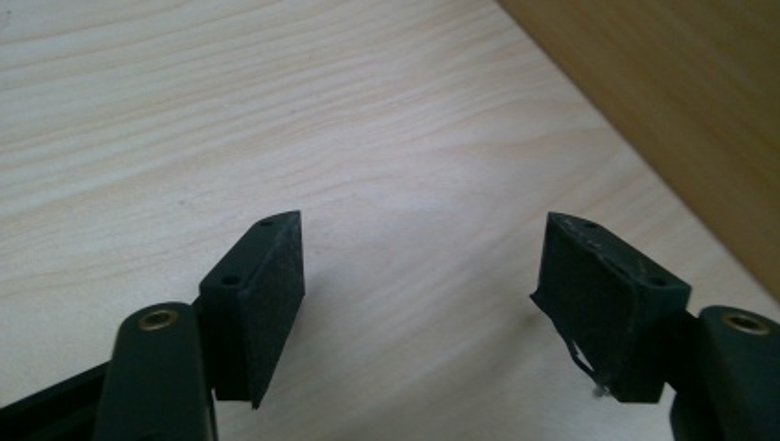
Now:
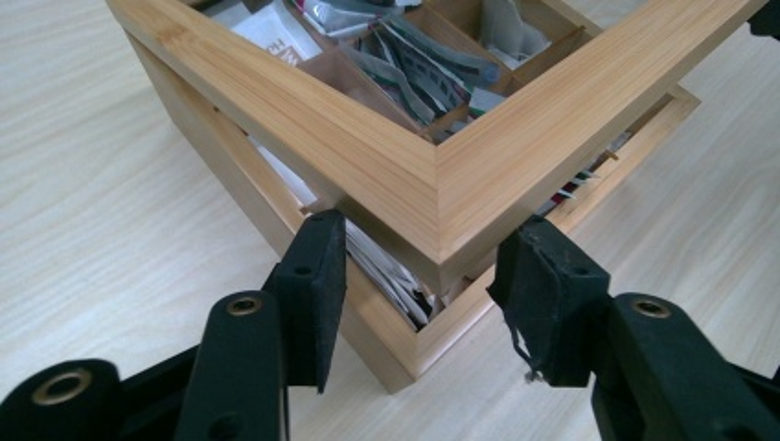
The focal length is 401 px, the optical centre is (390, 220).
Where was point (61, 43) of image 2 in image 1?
out of view
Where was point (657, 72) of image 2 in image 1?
out of view
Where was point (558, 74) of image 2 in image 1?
out of view
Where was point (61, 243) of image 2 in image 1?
[288, 45]
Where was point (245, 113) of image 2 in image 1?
out of view
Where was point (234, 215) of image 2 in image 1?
[531, 59]
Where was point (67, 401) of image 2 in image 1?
on the gripper
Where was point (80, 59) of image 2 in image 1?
out of view
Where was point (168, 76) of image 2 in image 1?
out of view
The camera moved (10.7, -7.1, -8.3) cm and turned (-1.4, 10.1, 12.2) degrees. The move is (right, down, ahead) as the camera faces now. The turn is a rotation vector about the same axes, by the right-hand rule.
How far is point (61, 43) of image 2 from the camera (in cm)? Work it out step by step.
Same point in image 1: out of view, so can't triangulate
Depth: about 29.2 cm
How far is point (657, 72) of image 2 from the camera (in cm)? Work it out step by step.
Same point in image 1: out of view, so can't triangulate
Depth: about 11.6 cm
